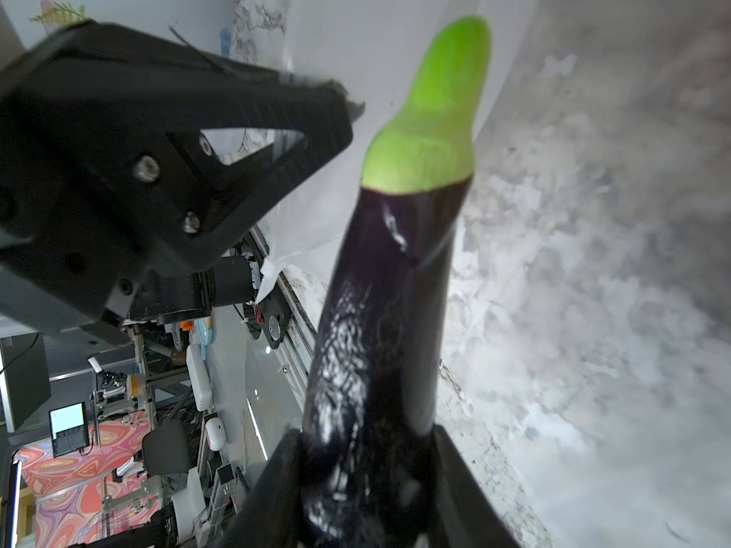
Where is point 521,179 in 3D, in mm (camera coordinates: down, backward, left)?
(-45, -161, -80)

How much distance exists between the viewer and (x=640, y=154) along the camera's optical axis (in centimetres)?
12.6

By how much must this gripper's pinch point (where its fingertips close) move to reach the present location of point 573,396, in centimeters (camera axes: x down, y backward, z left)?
(0.5, -5.7, -10.3)

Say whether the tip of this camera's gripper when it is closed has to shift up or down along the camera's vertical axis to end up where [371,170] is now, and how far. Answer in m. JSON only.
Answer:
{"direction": "up", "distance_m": 0.070}

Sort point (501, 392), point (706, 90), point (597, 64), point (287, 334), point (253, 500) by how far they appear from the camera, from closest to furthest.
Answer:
point (253, 500)
point (706, 90)
point (597, 64)
point (501, 392)
point (287, 334)

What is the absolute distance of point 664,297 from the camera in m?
0.125

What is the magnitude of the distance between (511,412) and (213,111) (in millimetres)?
193

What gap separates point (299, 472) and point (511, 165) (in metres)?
0.162

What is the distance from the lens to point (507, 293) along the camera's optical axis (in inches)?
6.75

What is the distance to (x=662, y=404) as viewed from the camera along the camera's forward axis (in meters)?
0.128

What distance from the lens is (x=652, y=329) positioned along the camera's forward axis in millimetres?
129

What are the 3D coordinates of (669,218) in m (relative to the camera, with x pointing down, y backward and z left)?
(-0.020, -0.122, -0.117)

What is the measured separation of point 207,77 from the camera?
81mm

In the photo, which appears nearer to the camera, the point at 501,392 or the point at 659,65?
the point at 659,65

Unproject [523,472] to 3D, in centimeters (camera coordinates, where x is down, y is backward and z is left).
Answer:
(10.3, -17.4, -8.7)

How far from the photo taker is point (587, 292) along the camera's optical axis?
0.472 feet

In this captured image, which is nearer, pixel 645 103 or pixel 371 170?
pixel 371 170

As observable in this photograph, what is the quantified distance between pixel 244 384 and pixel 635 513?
0.519m

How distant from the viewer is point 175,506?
0.815 meters

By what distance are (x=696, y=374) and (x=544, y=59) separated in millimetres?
140

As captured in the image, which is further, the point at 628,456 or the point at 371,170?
the point at 628,456

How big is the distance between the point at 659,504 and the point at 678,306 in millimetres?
79

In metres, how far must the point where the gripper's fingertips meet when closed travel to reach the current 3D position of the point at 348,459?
0.037

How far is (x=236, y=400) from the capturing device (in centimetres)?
57.5

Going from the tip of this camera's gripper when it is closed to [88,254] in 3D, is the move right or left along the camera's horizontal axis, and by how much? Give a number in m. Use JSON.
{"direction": "left", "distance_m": 0.076}

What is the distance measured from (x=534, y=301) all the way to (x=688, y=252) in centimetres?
5.8

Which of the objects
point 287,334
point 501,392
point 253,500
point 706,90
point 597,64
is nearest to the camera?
point 253,500
